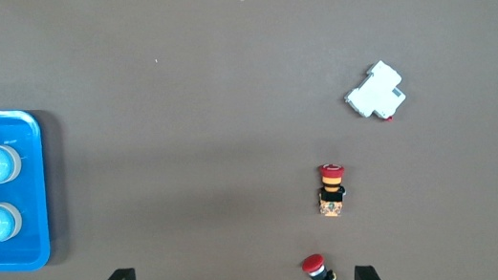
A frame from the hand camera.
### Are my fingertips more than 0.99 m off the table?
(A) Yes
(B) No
B

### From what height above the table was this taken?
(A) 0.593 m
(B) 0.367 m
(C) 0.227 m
A

